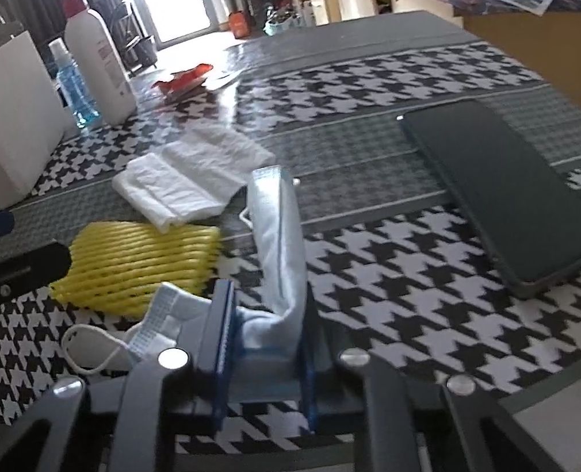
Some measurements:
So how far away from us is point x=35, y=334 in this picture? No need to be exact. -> 18cm from the camera.
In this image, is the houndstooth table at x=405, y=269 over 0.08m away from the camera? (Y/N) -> Y
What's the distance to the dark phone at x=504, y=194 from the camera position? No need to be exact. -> Approximately 17cm.
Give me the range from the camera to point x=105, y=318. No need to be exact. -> Estimated at 18cm.
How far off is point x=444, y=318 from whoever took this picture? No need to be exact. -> Looks like 14cm.
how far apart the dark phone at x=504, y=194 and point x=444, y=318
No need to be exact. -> Just about 8cm.
